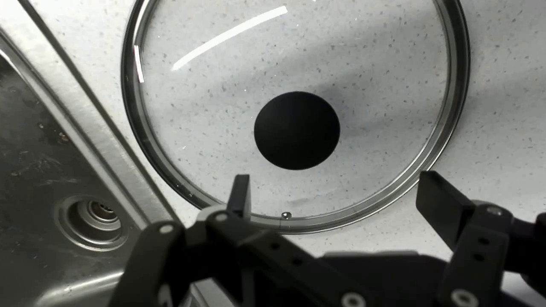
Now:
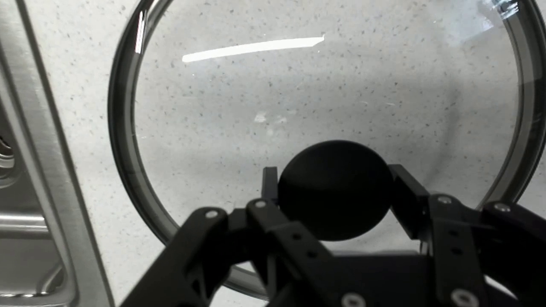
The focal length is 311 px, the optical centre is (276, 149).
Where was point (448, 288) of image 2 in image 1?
on the gripper
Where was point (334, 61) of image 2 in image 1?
[375, 21]
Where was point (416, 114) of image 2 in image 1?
[482, 38]
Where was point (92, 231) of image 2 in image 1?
hidden
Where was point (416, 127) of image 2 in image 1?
[487, 52]
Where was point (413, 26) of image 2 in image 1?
out of view
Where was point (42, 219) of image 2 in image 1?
hidden
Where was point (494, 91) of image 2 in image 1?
out of view
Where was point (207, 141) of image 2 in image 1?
hidden
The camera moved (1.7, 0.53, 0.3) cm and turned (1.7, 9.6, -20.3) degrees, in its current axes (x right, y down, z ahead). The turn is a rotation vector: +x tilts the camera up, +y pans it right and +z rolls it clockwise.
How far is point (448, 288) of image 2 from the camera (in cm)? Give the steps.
In image 1: it moves with the camera, so can't triangulate
Depth ~ 7.2 cm
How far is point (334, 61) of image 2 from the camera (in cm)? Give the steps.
In image 1: (375, 21)
Lens distortion: small
With the camera's turn undone = (375, 21) rotated by (-1.7, -9.6, 20.3) degrees = (354, 68)
Shift in x = 354 - 334 = 20 px
Pixels from centre = 354 - 276 = 78 px
Depth = (focal length * move right - pixels from centre * move ahead) / shift = (311 * 1.7 - 78 * 0.3) / 20 = (528.7 - 23.4) / 20 = 505.3 / 20 = 25.3 cm
